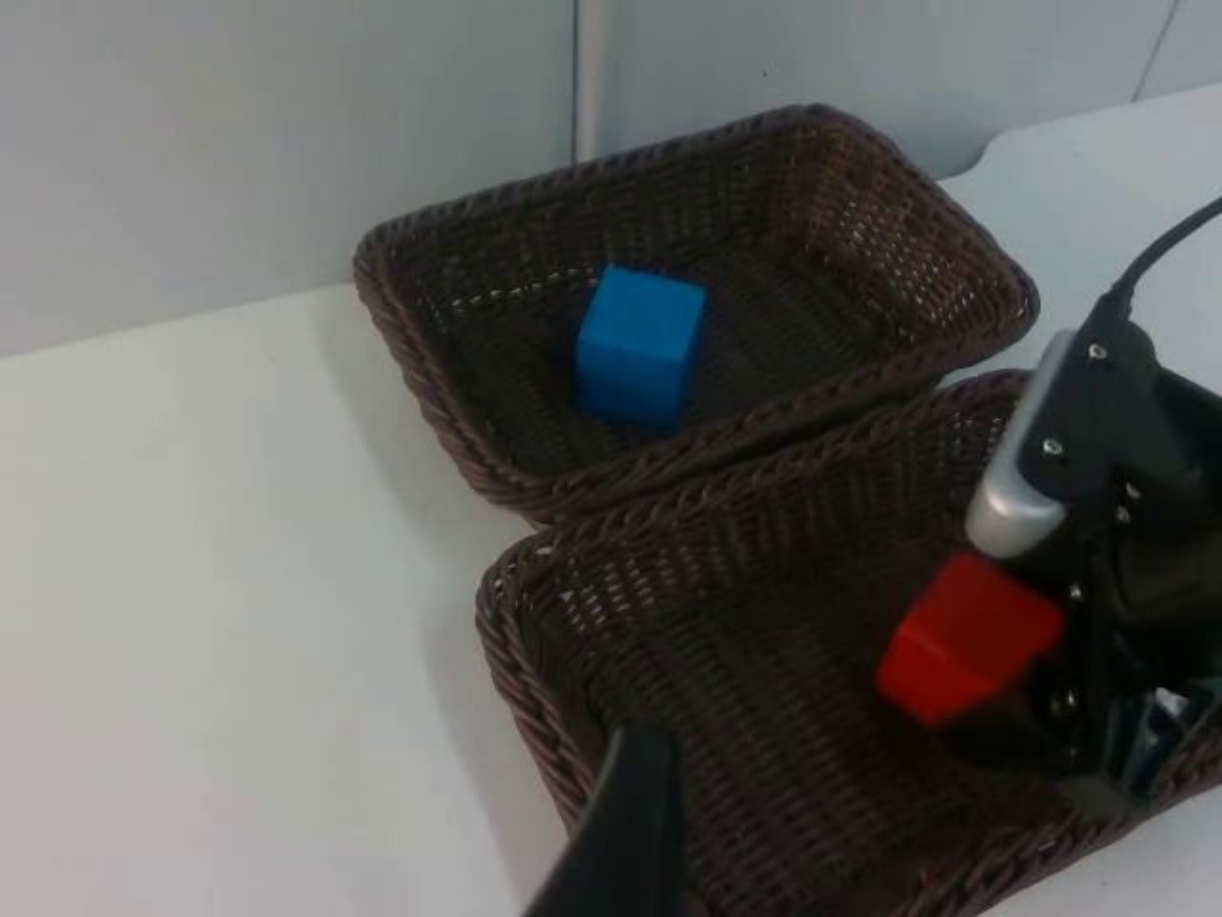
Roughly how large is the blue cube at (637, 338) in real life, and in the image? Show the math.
Real size ≈ 6.8 cm
Opposite edges: (621, 418), (651, 276)
Size in the image = √((651 - 621)² + (418 - 276)²) = 145 px
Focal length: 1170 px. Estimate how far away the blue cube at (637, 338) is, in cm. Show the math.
Depth = focal length · real size / size in the image = 1170 · 6.8 / 145 = 54.9 cm
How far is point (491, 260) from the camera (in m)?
0.593
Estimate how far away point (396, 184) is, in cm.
60.6
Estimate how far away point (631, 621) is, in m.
0.495
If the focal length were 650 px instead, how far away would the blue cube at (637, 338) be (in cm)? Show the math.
Depth = focal length · real size / size in the image = 650 · 6.8 / 145 = 30.5 cm
